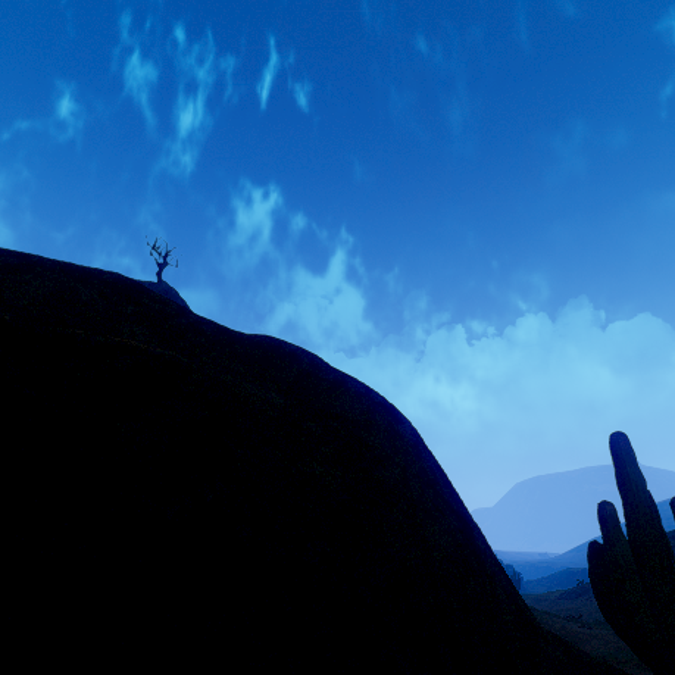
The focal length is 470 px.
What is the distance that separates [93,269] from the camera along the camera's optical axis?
788cm

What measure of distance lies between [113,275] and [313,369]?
154 inches

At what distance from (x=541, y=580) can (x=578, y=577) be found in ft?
20.6

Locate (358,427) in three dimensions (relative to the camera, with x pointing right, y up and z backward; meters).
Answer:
(0.25, -1.12, -5.80)

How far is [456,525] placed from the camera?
220 inches

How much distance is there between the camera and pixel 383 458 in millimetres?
5563

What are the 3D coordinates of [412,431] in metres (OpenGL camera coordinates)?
(1.07, -1.36, -6.79)

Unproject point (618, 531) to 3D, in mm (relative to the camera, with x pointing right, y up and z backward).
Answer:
(4188, -2916, -7167)

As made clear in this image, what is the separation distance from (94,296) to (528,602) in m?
45.4

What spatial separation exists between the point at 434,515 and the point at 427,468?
81 centimetres

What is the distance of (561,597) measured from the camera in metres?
39.9

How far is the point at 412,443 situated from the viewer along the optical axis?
641 centimetres

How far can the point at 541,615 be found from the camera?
1909 cm

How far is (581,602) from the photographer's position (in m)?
32.6

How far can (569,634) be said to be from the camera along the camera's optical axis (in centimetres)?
1689

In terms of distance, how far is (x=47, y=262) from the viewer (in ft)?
24.4
